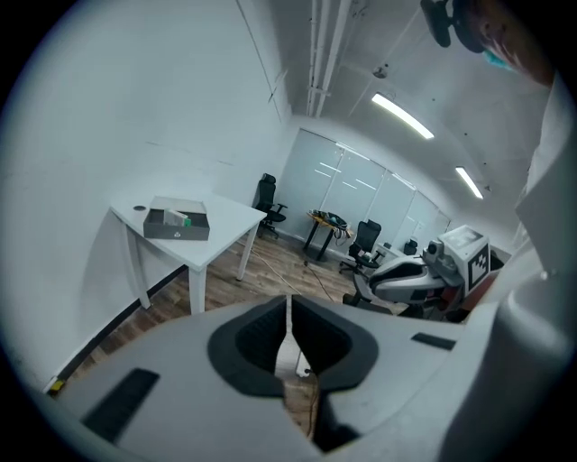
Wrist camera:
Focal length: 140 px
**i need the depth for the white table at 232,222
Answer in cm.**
About 66 centimeters.

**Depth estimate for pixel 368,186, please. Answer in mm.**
Approximately 2661 millimeters.

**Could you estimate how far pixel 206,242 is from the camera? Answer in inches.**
The depth is 16 inches.

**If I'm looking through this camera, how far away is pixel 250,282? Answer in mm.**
About 1268 millimeters from the camera.

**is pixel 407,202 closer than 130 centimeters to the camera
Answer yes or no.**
no

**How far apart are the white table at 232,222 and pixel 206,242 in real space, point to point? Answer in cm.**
It comes to 26 centimeters.

